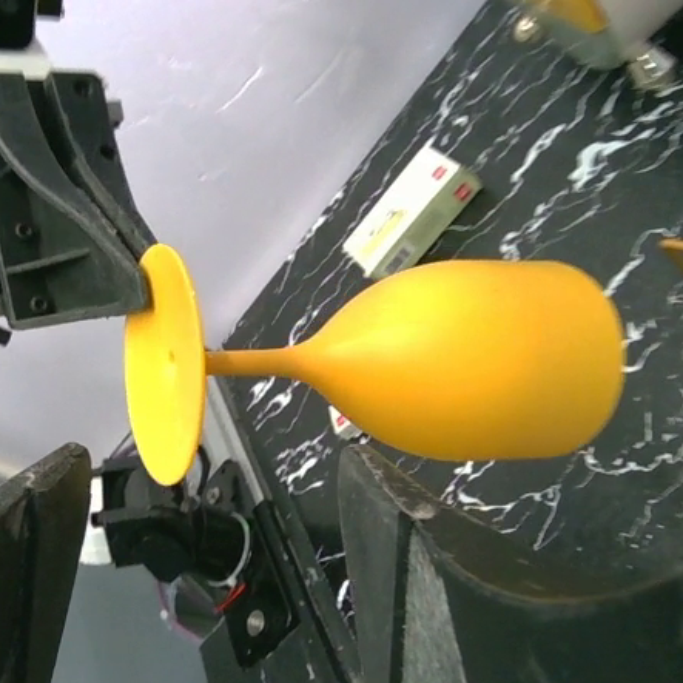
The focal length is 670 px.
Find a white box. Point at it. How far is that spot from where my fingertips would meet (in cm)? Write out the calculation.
Where the fingertips would meet: pixel (210, 456), depth: about 14.9 cm
White box: pixel (434, 188), depth: about 54.5 cm
Forward = object depth - fingertip depth = 54.5 - 14.9 = 39.6 cm
Right of the fingertips: about 16.1 cm
Down from the fingertips: about -17.1 cm
Distance = sqrt(forward^2 + right^2 + down^2) = sqrt(39.6^2 + 16.1^2 + (-17.1)^2) = 46.0 cm
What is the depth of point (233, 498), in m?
0.642
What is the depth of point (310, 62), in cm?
66.7
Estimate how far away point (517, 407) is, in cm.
23.1
